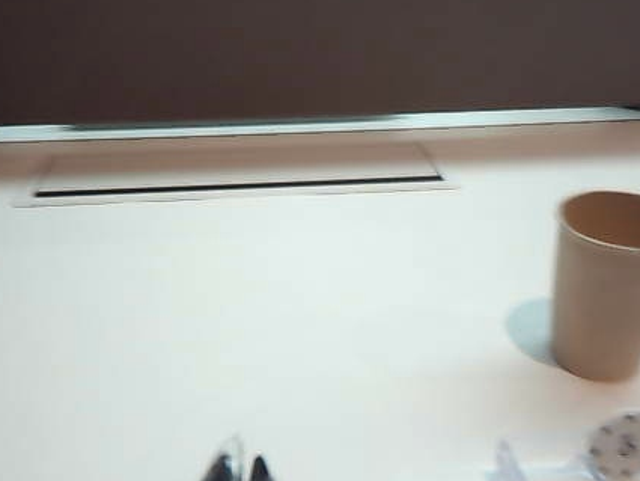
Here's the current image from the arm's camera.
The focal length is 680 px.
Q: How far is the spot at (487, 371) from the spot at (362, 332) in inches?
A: Somewhere around 3.1 inches.
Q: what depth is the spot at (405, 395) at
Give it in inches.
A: 14.9 inches.
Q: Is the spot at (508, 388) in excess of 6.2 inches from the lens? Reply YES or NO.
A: YES
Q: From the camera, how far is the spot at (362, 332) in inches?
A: It's 16.9 inches away.
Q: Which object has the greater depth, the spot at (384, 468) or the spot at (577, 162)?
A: The spot at (577, 162) is the farther one.
